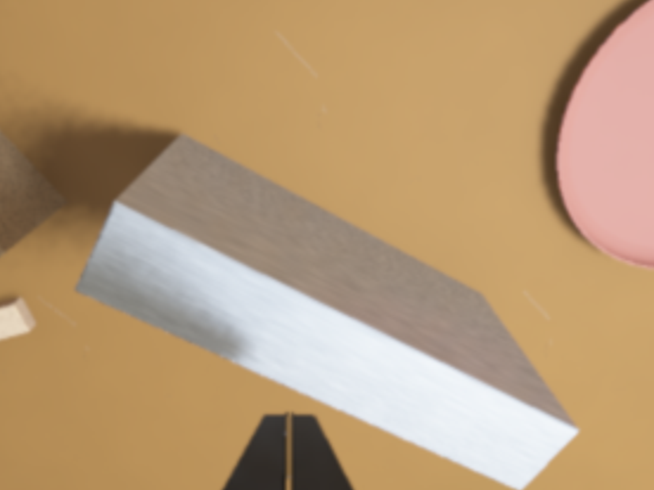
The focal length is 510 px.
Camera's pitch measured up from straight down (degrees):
24
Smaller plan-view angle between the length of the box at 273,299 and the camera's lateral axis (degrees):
31
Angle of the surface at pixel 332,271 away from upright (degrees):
0
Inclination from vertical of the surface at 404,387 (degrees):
90
